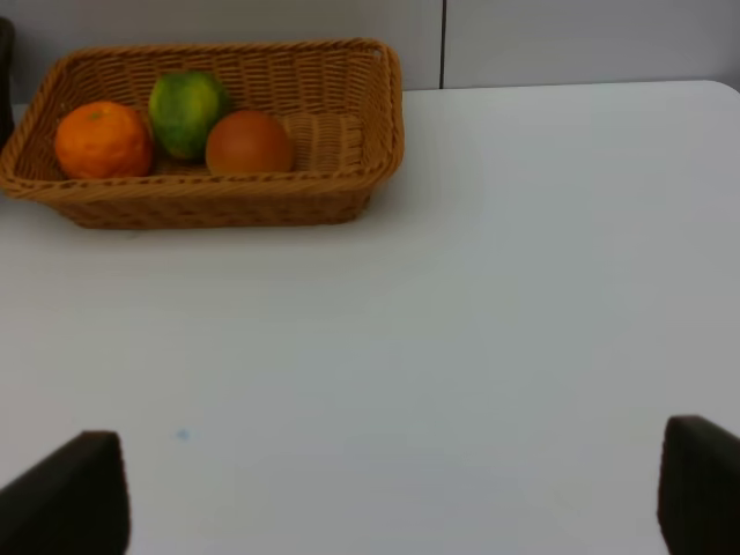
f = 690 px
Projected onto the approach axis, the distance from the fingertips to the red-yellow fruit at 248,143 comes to 412 mm.
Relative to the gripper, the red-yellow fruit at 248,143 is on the left.
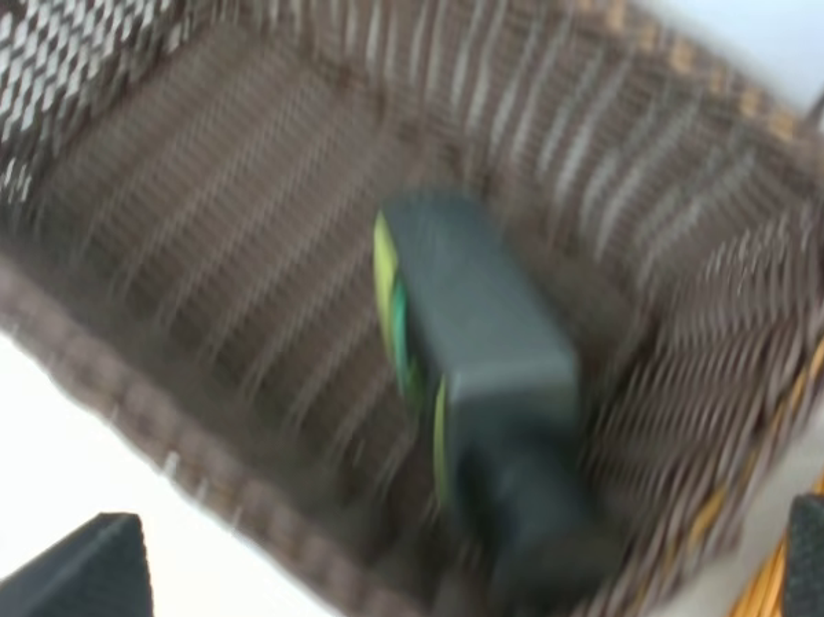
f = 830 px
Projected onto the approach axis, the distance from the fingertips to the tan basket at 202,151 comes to 261 mm.
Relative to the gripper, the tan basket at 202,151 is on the left.
